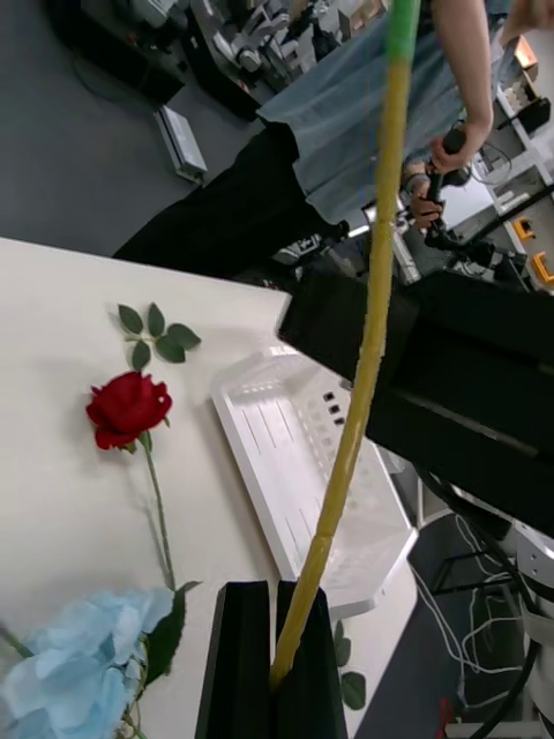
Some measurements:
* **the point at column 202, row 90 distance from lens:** 319 cm.
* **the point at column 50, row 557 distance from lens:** 40 cm.
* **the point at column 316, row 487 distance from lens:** 79 cm.
